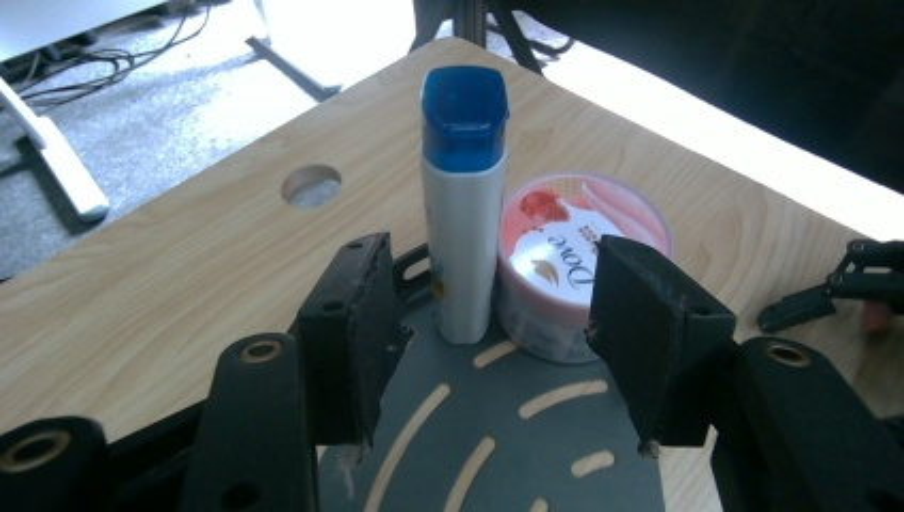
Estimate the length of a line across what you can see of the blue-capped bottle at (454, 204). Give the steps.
Physical size ≈ 3.2 cm
Edges: (425, 204), (499, 204)
Apparent size = 499 − 425 = 74 px
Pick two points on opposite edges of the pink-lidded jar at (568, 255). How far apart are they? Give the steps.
Physical size ≈ 11.0 cm
Edges: (511, 335), (619, 184)
Apparent size = √((619 − 511)² + (335 − 184)²) = 186 px
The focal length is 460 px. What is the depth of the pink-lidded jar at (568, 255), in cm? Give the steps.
Distance from the camera = focal length × physical size / apparent size = 460 × 11.0 / 186 = 27.2 cm
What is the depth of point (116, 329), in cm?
30.7
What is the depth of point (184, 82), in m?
1.510
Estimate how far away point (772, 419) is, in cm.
5.7
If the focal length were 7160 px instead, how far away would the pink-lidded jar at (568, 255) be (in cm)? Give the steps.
Distance from the camera = focal length × physical size / apparent size = 7160 × 11.0 / 186 = 423.4 cm
